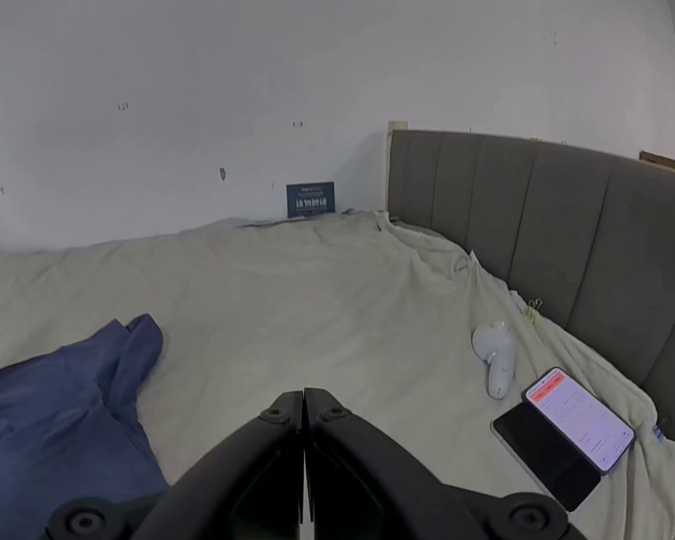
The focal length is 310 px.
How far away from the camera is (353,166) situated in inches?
44.42

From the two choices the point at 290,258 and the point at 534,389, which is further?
the point at 290,258

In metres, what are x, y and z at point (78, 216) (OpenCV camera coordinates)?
(-0.959, -0.192, 0.887)

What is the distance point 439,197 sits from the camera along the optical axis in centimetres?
76.2

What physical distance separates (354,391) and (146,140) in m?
1.027

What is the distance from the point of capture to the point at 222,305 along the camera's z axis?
54.0 cm

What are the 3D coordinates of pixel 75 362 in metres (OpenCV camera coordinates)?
(-0.400, 0.150, 0.359)

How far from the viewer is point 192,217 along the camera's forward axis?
1.032m

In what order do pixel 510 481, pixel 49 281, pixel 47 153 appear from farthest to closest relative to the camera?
1. pixel 47 153
2. pixel 49 281
3. pixel 510 481

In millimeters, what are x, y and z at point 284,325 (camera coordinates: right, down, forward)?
(-84, 89, 493)

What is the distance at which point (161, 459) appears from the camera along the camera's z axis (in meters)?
0.266

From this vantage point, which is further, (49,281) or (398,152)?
(398,152)

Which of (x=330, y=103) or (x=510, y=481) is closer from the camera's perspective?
(x=510, y=481)

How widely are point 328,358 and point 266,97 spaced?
90.6 centimetres

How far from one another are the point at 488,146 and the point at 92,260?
3.504 ft

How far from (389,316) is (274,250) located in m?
0.391

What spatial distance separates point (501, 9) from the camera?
3.239 ft

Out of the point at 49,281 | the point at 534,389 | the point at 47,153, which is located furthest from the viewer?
the point at 47,153

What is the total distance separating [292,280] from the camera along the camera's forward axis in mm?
626

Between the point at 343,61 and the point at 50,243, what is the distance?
4.361 feet

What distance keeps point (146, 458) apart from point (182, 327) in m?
0.250

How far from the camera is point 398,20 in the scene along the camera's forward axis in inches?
36.64

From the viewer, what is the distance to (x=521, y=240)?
510mm
